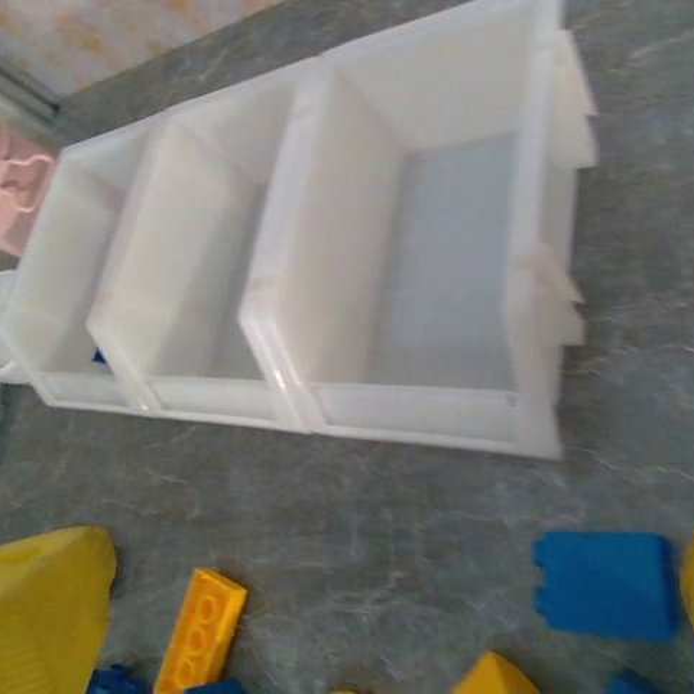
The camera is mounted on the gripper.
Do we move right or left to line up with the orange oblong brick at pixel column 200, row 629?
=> left
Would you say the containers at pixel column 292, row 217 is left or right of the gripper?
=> Left!
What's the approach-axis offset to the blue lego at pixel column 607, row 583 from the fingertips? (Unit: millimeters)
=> The blue lego at pixel column 607, row 583: 62 millimeters.
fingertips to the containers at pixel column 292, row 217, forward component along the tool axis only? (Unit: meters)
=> Around 0.182 meters forward.
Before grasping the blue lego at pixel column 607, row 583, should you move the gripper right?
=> yes
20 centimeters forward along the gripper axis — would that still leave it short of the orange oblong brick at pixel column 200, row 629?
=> no
